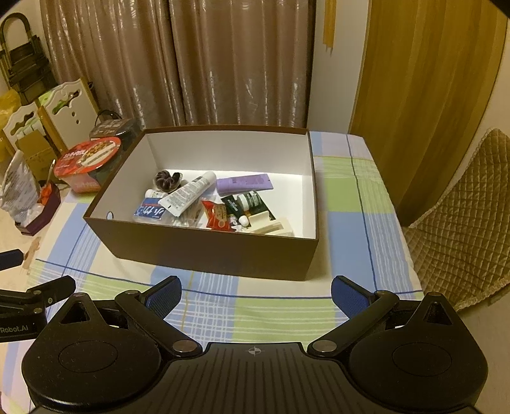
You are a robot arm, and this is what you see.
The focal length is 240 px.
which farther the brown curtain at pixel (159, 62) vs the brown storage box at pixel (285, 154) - the brown curtain
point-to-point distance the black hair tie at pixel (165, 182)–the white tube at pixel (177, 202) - 84 millimetres
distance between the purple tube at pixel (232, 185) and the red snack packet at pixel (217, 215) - 83 millimetres
